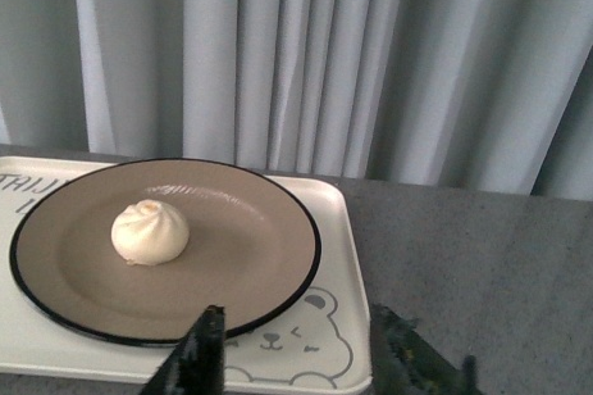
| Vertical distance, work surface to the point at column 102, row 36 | 0.154 meters |
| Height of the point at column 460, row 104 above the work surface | 0.102 meters |
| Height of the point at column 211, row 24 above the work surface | 0.172 meters |
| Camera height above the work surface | 0.271 meters |
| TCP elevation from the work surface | 0.201 meters |
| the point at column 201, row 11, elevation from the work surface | 0.183 meters |
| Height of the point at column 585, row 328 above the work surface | 0.000 meters |
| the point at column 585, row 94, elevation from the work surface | 0.120 meters |
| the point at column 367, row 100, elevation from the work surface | 0.102 meters |
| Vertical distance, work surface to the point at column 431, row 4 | 0.198 meters |
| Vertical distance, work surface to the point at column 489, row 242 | 0.000 meters |
